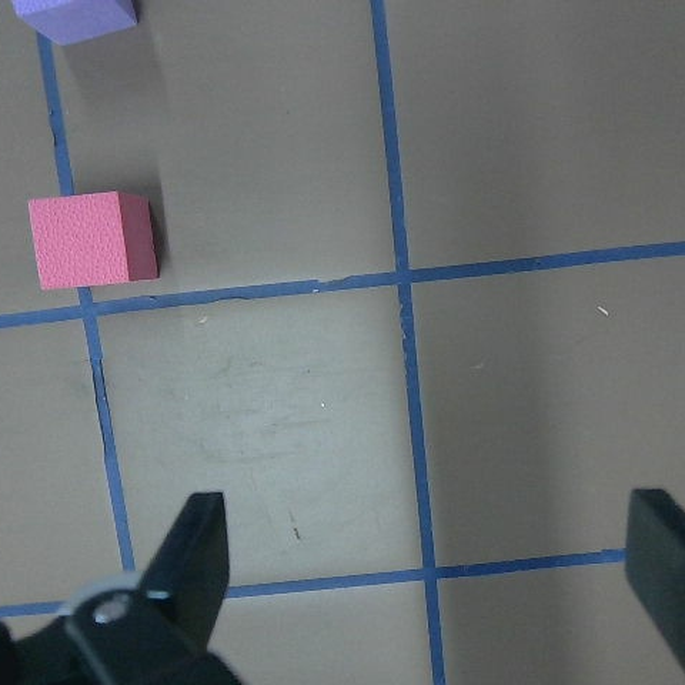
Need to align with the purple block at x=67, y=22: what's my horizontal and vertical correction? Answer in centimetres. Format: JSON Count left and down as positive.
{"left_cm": 22.5, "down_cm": -18.7}

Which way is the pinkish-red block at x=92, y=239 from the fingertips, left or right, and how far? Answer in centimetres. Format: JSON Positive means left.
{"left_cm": 20.6}

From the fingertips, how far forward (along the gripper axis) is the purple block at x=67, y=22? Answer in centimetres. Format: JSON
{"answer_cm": 32.3}

